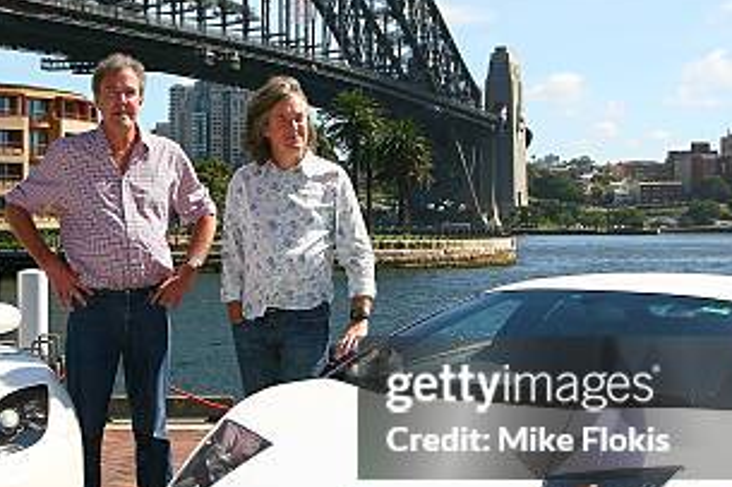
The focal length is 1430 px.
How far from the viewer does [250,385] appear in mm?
5631

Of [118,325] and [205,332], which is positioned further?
[205,332]

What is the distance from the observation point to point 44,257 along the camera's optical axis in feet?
17.4

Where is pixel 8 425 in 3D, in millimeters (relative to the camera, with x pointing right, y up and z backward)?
(-1187, -608, -4683)

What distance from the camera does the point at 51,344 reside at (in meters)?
9.93

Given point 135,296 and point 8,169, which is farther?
point 8,169

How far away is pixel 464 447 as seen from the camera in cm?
418

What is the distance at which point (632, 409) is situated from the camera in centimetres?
415

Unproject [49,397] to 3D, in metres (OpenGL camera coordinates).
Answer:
(-1.11, -0.54, -4.95)

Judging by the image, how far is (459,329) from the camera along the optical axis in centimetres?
493

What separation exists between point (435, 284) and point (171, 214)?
6156cm

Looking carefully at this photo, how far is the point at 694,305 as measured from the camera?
465cm

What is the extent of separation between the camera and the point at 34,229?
5398 millimetres

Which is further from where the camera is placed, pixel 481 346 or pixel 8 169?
pixel 8 169

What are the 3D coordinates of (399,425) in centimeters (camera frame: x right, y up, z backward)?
(10, -55, -435)

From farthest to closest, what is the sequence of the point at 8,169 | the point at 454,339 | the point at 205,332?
the point at 8,169, the point at 205,332, the point at 454,339

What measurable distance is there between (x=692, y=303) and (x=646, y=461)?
90 centimetres

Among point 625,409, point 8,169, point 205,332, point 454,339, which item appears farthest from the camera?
point 8,169

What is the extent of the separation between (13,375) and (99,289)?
54 cm

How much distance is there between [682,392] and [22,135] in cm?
7389

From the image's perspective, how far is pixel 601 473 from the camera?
12.6 ft

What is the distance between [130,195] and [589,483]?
91.2 inches

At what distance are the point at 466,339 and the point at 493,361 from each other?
0.70 feet
